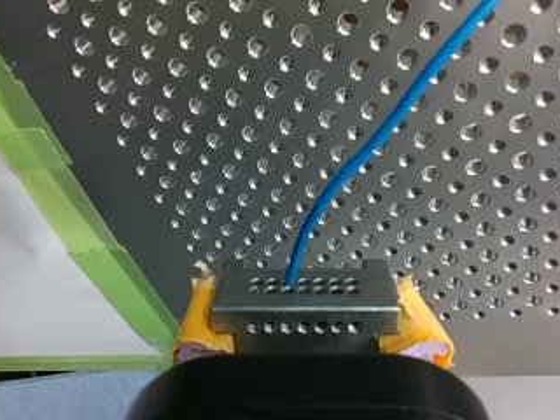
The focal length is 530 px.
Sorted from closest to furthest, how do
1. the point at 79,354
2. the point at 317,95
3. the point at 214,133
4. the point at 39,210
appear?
the point at 317,95 < the point at 214,133 < the point at 39,210 < the point at 79,354

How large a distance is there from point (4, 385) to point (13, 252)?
8.62 inches

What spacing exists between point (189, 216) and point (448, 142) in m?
0.152

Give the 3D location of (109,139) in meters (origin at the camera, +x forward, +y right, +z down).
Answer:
(0.283, -0.090, -0.037)

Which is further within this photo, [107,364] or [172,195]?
[107,364]

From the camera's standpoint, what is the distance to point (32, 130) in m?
0.291

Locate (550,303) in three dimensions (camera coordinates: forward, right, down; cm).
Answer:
(29.7, 15.5, 5.4)

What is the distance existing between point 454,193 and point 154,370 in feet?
1.072

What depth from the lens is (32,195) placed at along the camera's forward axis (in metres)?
0.327

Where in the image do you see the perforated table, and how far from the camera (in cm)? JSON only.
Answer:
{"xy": [532, 217], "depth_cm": 25.9}

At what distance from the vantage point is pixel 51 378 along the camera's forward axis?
509 millimetres

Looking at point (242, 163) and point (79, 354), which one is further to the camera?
point (79, 354)

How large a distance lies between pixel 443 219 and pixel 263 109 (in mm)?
109

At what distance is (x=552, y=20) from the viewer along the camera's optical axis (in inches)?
7.73

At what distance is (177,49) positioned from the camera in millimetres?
238

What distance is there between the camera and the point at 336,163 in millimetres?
261

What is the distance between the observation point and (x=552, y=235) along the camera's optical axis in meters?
0.267

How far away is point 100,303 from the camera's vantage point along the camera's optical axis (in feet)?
1.309

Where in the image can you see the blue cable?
[375,146]
